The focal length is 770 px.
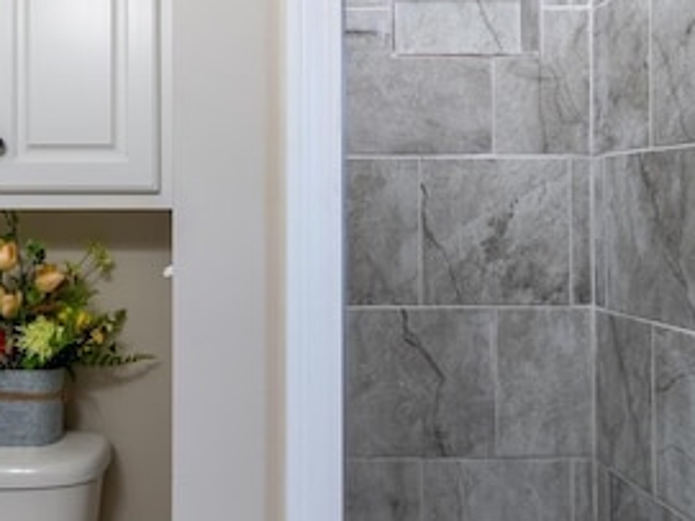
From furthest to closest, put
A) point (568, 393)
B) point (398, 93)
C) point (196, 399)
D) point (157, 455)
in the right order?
point (157, 455)
point (568, 393)
point (398, 93)
point (196, 399)

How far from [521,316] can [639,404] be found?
0.58 feet

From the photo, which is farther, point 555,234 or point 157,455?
point 157,455

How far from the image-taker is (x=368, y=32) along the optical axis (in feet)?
2.53

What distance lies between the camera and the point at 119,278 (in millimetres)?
1678

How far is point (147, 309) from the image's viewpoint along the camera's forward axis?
1.70 metres

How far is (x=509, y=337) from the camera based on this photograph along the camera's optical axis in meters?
0.97

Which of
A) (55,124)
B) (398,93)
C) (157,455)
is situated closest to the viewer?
(398,93)

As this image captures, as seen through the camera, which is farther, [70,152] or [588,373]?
[70,152]

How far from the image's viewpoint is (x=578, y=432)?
3.29ft

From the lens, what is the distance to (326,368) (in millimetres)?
605

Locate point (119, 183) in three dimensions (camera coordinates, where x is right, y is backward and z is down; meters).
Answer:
(-0.45, -1.46, -0.15)

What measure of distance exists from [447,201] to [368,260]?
140mm

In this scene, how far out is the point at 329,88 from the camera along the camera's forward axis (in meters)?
0.60

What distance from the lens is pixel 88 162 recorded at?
1.44 meters

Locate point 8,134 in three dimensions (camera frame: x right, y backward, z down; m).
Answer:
(-0.65, -1.39, -0.24)

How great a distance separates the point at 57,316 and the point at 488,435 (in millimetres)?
925

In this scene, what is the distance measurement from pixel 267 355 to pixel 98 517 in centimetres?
118

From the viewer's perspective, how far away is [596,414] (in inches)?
39.8

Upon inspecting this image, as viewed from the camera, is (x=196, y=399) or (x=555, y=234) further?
(x=555, y=234)

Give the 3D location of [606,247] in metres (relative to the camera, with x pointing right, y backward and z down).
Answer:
(0.29, -1.01, -0.02)

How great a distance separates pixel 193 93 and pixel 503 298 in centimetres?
48

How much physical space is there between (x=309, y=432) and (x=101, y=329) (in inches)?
42.8
